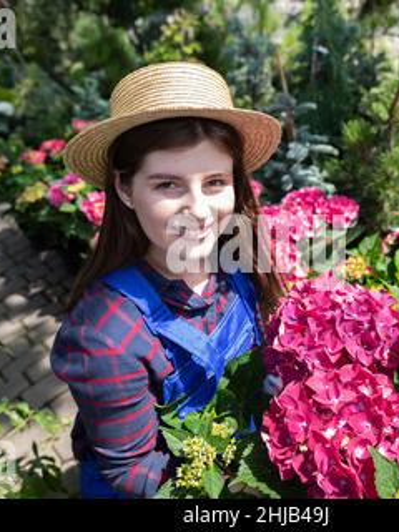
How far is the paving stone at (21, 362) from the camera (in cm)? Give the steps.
Edge pixels: (5, 365), (47, 365)
Physical span ≈ 26.1 cm
Span in the image = 47 − 5 = 42 px
Focal length ≈ 500 px
Distance = focal length × physical span ÷ span in the image = 500 × 26.1 ÷ 42 = 310.7 cm
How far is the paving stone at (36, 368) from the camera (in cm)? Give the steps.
Edge pixels: (26, 375), (49, 363)
Physical span ≈ 16.6 cm
Span in the image = √((49 − 26)² + (375 − 363)²) = 26 px
Distance = focal length × physical span ÷ span in the image = 500 × 16.6 ÷ 26 = 319.2 cm
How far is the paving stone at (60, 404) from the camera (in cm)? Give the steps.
Edge pixels: (54, 398), (73, 418)
Physical span ≈ 15.9 cm
Span in the image = √((73 − 54)² + (418 − 398)²) = 28 px
Distance = focal length × physical span ÷ span in the image = 500 × 15.9 ÷ 28 = 283.9 cm
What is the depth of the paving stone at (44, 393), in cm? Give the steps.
Edge pixels: (27, 402), (61, 381)
Physical span ≈ 23.8 cm
Span in the image = √((61 − 27)² + (402 − 381)²) = 40 px
Distance = focal length × physical span ÷ span in the image = 500 × 23.8 ÷ 40 = 297.5 cm
